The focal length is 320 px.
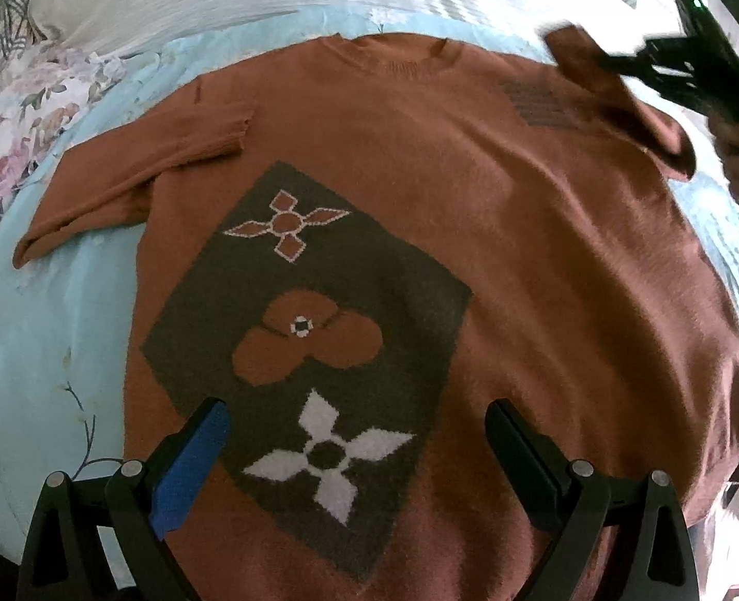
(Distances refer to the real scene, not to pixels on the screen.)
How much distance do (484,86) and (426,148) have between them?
0.539 feet

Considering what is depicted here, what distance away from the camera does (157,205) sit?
6.89 inches

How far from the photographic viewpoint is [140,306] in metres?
0.147

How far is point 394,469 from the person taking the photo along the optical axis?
0.386 ft

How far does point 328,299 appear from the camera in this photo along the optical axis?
15.6 centimetres

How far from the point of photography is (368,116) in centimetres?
22.6

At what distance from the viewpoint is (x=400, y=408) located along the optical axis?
5.15 inches

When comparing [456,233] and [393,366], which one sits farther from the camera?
[456,233]

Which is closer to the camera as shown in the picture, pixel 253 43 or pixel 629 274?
pixel 629 274

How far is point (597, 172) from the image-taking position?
0.216 m

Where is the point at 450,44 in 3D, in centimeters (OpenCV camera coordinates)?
(10.0, -30.7, 28.2)

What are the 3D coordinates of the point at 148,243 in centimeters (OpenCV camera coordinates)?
(-14.0, -3.7, 16.6)

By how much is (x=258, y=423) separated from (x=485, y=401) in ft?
0.328

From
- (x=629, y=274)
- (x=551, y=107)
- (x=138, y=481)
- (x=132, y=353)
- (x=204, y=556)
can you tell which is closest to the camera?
(x=138, y=481)

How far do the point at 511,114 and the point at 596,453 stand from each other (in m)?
0.288

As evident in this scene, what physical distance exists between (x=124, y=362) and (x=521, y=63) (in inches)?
19.42

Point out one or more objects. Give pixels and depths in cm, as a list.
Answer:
- sweater (545, 252): 18.0 cm

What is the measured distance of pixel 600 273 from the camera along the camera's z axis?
16.0cm
